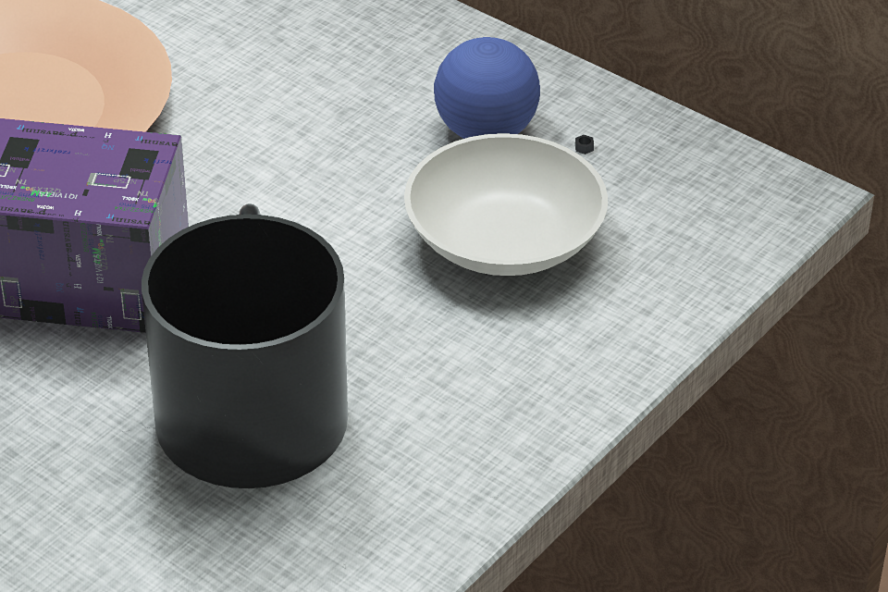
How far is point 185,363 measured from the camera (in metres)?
1.086

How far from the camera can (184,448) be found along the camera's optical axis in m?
1.125

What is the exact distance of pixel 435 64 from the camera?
1.371m

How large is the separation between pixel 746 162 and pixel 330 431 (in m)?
0.306

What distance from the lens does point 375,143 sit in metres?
1.318

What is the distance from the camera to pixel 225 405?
1094 millimetres

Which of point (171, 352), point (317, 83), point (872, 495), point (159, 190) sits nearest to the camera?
point (171, 352)

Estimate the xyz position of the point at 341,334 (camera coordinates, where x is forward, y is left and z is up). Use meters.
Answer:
(1.113, 0.046, -0.017)

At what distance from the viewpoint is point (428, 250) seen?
125.4 cm

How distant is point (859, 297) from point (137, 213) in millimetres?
471

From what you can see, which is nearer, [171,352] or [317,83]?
[171,352]

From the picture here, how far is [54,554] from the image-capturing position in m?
1.099

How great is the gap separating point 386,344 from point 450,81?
0.163 metres

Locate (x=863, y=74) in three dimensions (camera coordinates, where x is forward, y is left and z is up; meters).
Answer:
(1.336, -0.228, 0.121)

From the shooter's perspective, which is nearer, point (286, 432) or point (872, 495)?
point (286, 432)

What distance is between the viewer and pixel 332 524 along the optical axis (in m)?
1.113

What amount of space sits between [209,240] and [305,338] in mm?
87
